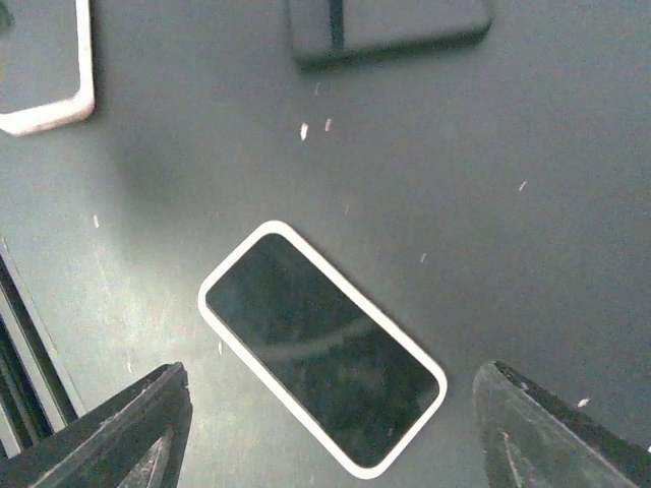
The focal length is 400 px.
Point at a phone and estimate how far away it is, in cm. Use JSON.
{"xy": [336, 360], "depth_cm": 24.2}
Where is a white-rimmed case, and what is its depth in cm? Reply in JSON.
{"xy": [270, 228], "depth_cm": 26.3}
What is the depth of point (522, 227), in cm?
25.6
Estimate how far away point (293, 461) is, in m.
0.232
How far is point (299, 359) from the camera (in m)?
0.243
